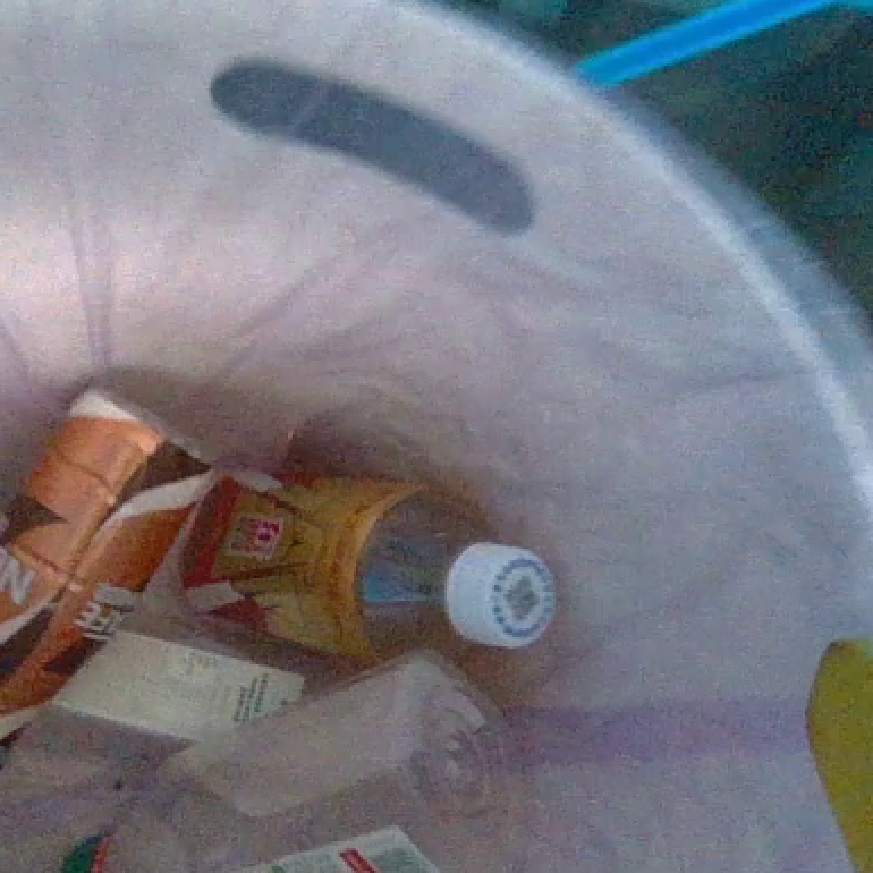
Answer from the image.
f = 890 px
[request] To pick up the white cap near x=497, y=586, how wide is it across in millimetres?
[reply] 34
